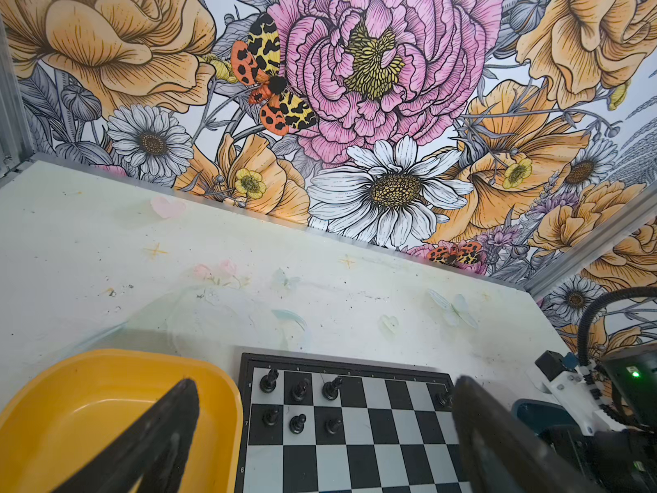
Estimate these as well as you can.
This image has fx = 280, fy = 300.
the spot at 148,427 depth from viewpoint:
2.9 in
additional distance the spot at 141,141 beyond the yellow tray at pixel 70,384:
9.0 in
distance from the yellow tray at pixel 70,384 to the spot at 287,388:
7.8 in
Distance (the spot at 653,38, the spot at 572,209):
12.8 in
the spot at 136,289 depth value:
13.9 in
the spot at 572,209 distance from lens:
25.8 in
